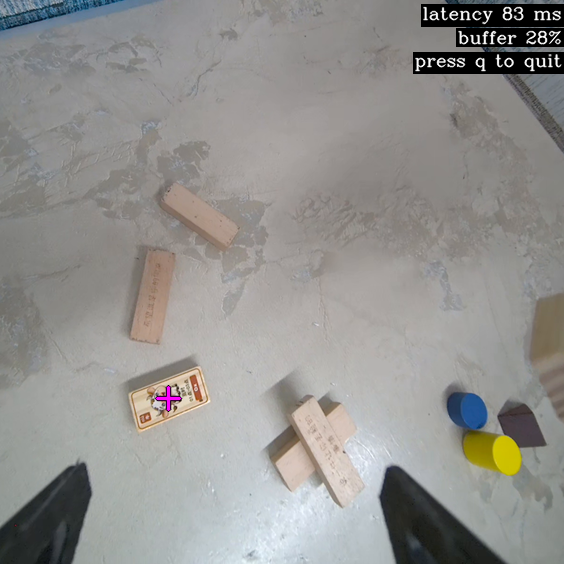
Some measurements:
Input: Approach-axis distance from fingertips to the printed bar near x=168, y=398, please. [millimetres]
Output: 121 mm
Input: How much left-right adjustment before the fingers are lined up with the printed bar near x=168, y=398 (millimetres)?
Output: 51 mm to the left
